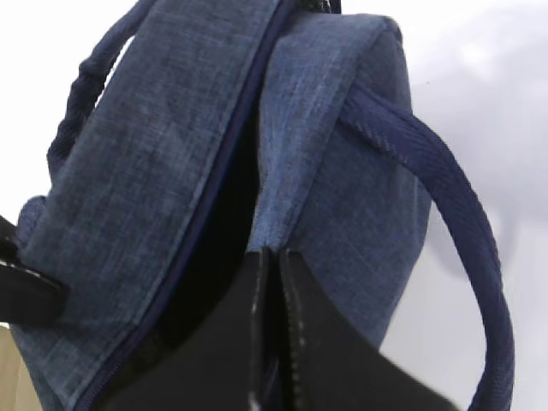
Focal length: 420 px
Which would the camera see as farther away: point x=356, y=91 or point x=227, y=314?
I think point x=356, y=91.

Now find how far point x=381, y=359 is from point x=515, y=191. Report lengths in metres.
Somewhere around 0.276m.

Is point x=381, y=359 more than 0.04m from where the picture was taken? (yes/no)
yes

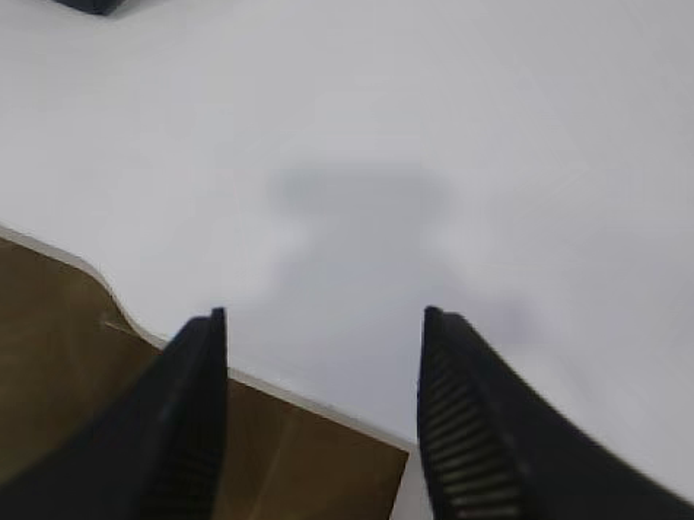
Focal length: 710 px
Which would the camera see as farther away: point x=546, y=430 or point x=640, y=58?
I think point x=640, y=58.

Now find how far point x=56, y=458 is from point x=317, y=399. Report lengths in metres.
Somewhere around 0.299m.

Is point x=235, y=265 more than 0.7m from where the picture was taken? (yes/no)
no

